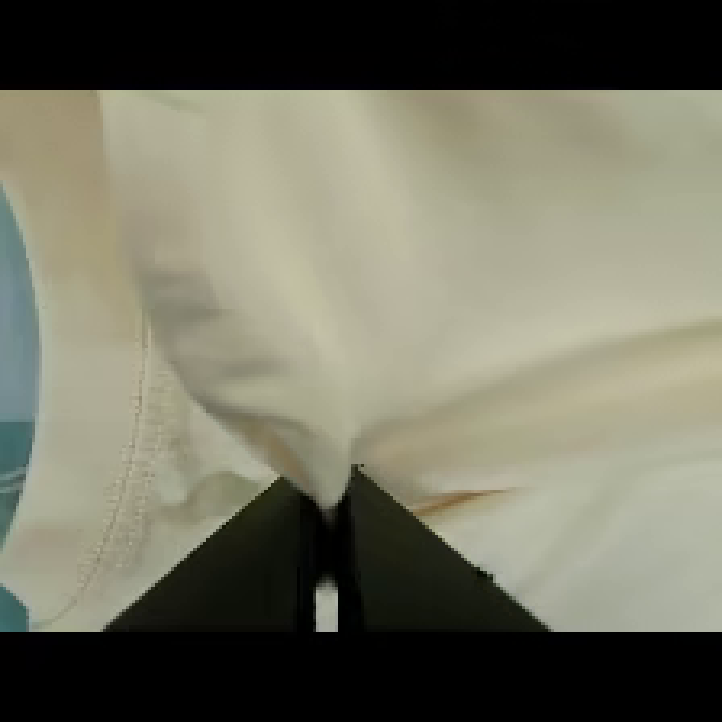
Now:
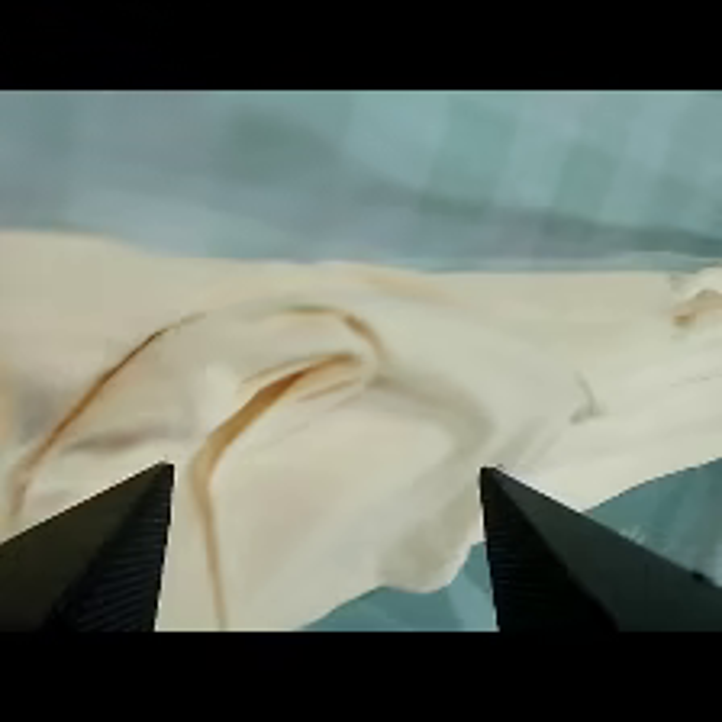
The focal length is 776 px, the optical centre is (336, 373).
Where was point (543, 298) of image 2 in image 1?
out of view
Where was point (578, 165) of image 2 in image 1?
out of view
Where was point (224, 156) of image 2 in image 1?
out of view
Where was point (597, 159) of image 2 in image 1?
out of view
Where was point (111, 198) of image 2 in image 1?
out of view
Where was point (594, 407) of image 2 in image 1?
out of view
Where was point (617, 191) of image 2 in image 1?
out of view
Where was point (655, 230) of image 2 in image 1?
out of view
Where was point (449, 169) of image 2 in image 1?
out of view
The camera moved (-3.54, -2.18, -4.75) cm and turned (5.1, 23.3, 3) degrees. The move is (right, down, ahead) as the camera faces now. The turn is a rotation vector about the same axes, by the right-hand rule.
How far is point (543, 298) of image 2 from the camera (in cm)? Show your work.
In image 1: out of view, so can't triangulate
Estimated depth ≈ 33.6 cm
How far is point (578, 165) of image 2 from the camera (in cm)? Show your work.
In image 1: out of view, so can't triangulate
Estimated depth ≈ 30.7 cm
